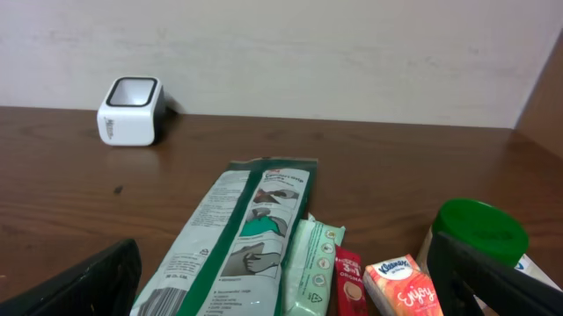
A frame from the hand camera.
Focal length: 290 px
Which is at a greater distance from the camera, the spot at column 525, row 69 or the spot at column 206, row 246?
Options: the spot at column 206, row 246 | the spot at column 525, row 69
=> the spot at column 525, row 69
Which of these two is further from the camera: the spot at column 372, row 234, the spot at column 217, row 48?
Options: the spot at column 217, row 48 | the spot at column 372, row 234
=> the spot at column 217, row 48
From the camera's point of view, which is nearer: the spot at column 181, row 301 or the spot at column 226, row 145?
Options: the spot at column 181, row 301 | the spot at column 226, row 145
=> the spot at column 181, row 301
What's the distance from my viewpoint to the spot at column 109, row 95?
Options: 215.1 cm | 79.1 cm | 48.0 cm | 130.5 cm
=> 48.0 cm
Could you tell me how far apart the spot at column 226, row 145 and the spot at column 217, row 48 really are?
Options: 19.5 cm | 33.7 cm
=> 19.5 cm
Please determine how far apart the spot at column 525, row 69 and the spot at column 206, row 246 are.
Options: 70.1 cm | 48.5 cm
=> 70.1 cm
